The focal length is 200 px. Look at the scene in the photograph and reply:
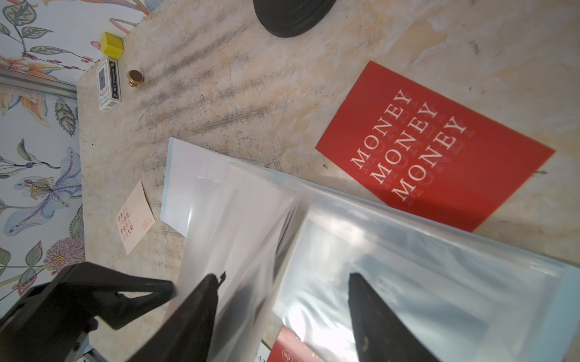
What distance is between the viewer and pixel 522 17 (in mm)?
142

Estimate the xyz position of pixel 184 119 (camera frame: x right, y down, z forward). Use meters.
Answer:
(-0.163, -0.083, 0.335)

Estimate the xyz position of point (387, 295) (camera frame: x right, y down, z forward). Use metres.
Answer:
(0.089, 0.097, 0.173)

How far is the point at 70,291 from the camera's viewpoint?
0.155 meters

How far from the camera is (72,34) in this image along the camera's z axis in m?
0.411

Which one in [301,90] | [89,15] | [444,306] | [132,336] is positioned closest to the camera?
[444,306]

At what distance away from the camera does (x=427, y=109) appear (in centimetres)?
17.0

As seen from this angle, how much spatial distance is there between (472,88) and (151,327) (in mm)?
587

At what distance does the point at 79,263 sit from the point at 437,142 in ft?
1.009

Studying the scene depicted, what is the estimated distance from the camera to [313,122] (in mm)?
222

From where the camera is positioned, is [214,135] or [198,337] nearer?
[198,337]

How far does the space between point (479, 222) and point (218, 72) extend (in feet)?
1.077

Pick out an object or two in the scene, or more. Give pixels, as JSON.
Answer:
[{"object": "pages", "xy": [439, 282]}]

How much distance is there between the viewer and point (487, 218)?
0.152m

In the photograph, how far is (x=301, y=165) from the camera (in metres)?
0.230

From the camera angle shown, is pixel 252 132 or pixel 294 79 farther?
pixel 252 132

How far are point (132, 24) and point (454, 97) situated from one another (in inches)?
21.48

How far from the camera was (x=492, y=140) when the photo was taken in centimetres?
15.1
